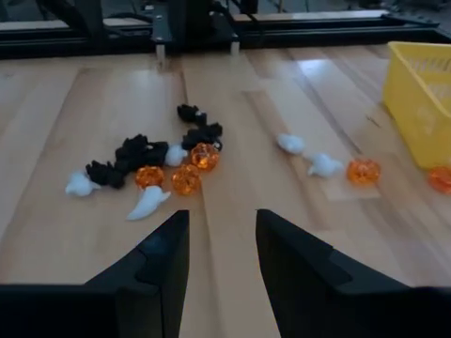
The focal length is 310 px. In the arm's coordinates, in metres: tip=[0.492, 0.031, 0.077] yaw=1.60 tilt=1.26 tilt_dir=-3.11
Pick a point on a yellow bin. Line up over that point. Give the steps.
Yellow bin: at (428, 70)
Spot straight below the gripper: (213, 324)
Offset right in the picture ≈ 0.235 m
Offset up in the picture ≈ 0.241 m
Picture right, in the arm's axes = (cos(yaw), sin(yaw)) = (cos(1.60), sin(1.60)) = (-0.029, 1.000)
Picture up, in the arm's axes = (-sin(yaw), cos(yaw)) = (-1.000, -0.029)
Move = offset right × picture right + offset up × picture up = 0.235 × (-0.029, 1.000) + 0.241 × (-1.000, -0.029) = (-0.248, 0.228) m
New position = tip + move = (0.492, 0.031) + (-0.248, 0.228) = (0.244, 0.259) m
Length of the move = √((-0.248)² + 0.228²) = 0.337 m
Lined up before the move (within 0.02 m)? 0.337 ≥ 0.02, so no
